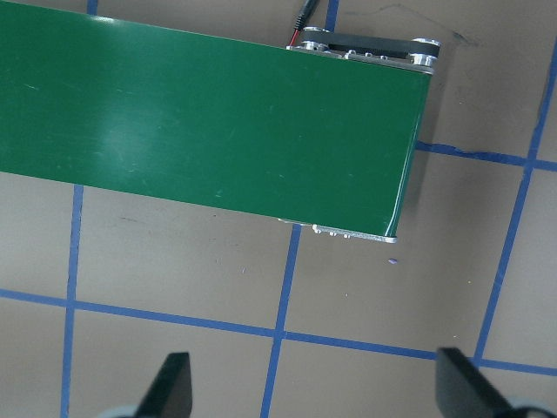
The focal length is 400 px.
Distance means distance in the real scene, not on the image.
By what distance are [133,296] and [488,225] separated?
0.41 metres

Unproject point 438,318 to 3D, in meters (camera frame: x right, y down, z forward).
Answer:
(0.182, 0.128, 0.470)

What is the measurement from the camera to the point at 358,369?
482mm

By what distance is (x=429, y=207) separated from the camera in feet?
1.46

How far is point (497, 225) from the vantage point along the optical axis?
0.45 meters

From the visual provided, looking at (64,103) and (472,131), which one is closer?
(64,103)

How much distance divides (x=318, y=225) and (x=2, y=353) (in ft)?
1.37

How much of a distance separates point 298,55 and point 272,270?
0.23 metres

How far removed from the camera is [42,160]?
0.37 meters

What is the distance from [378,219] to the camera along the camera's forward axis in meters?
0.37

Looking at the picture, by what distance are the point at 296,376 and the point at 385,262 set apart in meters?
0.17

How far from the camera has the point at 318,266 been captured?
459 mm

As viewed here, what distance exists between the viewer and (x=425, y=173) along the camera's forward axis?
17.30 inches

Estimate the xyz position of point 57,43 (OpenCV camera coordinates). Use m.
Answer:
(-0.197, -0.145, 0.352)

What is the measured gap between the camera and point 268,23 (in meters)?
0.41

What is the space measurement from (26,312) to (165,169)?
271 mm

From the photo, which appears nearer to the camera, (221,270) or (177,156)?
(177,156)

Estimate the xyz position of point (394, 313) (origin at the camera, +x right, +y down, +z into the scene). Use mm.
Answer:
(131, 123, 469)

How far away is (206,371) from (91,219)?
0.22 metres

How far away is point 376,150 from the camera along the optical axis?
365 millimetres

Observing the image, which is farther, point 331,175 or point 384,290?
point 384,290
